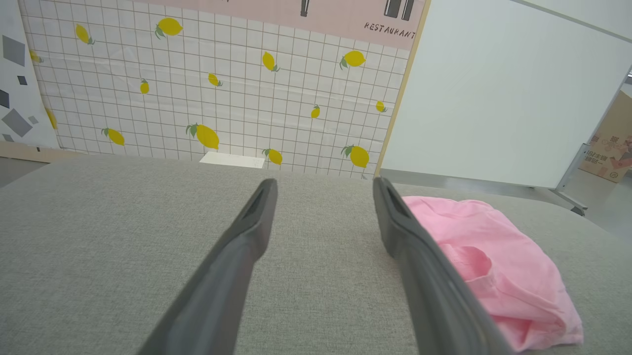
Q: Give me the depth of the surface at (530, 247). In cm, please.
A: 24.5
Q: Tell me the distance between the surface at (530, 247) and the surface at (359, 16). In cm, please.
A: 75.7
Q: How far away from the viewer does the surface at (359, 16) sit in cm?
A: 74.4
